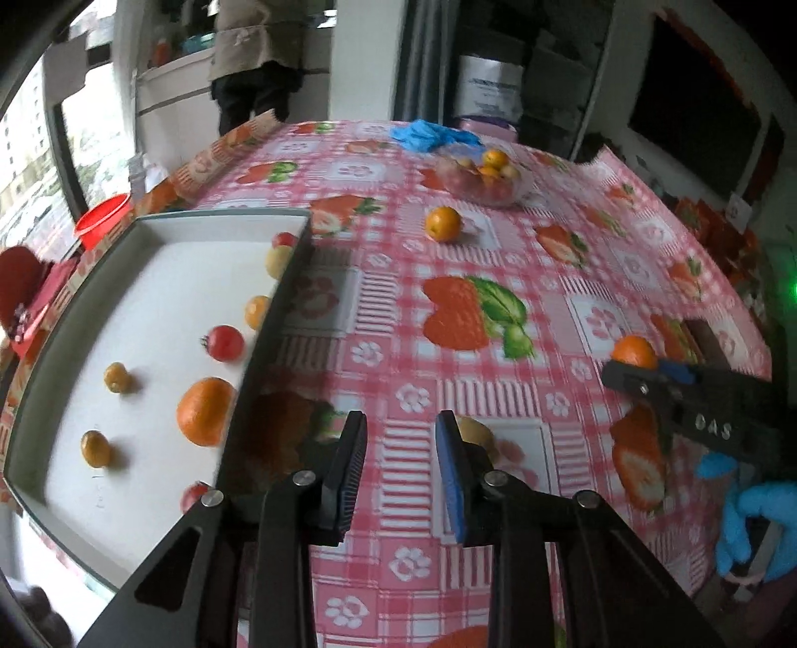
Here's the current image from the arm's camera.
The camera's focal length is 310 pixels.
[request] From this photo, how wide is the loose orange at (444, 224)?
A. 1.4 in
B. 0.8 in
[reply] A
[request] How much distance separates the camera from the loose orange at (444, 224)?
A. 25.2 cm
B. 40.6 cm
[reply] A
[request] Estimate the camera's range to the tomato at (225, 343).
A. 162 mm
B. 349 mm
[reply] A
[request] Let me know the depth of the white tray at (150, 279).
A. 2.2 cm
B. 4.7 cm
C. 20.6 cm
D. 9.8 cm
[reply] C
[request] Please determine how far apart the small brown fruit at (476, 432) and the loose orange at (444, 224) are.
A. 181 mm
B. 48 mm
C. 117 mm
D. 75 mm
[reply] A
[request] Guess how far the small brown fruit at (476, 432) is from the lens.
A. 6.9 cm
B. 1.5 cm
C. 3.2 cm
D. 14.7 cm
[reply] D
